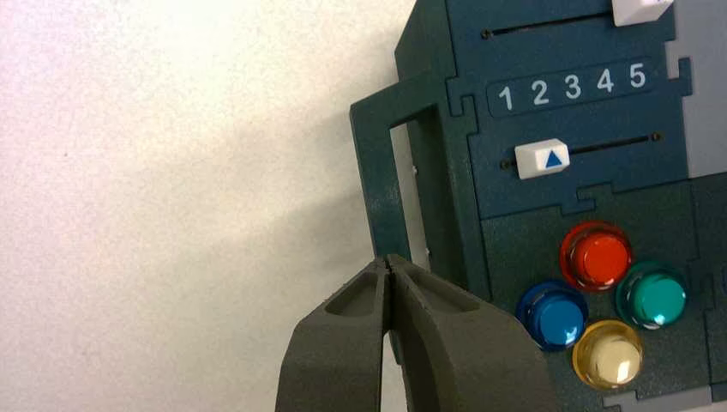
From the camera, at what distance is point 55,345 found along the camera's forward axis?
0.243 meters

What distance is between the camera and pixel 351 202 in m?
0.248

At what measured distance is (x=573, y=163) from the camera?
16.5 cm

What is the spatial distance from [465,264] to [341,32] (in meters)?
0.168

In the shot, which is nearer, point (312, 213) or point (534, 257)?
point (534, 257)

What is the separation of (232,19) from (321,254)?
16.2 cm

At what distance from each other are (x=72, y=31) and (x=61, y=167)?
0.280ft

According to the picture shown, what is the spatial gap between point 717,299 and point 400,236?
0.504ft

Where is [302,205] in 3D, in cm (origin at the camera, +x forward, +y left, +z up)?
(24.7, 4.0, 0.1)

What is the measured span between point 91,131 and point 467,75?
23.0 centimetres

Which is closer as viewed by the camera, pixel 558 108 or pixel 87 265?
pixel 558 108

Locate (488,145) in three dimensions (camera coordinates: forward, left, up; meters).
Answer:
(0.162, -0.055, 0.027)

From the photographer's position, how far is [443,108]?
0.525 ft

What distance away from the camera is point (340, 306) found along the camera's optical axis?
9.3cm

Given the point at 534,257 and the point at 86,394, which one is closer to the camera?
the point at 534,257

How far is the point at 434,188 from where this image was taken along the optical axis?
0.194m

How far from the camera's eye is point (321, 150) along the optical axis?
245mm

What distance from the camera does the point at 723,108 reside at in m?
0.168

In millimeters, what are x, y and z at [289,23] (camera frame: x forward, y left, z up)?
(237, 47, 118)

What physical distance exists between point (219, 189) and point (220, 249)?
40 millimetres

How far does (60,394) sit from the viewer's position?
0.245 m

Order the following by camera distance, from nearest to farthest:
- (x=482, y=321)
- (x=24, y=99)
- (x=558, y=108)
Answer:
(x=482, y=321) → (x=558, y=108) → (x=24, y=99)

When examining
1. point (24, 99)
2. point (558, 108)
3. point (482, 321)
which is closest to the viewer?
point (482, 321)
